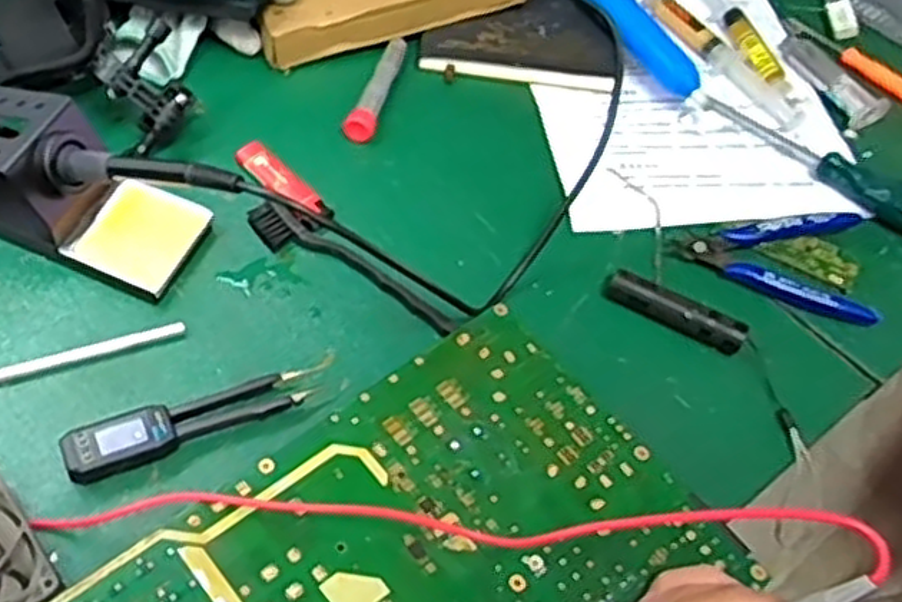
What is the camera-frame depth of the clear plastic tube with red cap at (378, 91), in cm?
65.4
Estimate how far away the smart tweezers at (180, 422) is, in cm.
50.7
